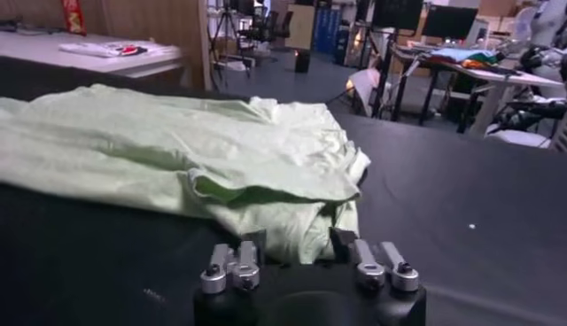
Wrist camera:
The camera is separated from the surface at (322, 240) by 25.9cm.
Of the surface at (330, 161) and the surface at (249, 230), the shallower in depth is the surface at (249, 230).
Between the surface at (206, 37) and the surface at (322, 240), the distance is 102.9cm.
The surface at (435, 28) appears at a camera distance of 334.2cm.
